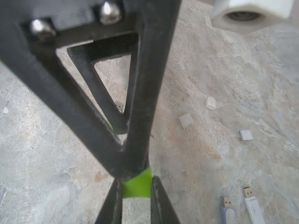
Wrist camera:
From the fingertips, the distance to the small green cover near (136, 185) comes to 1.2 cm.
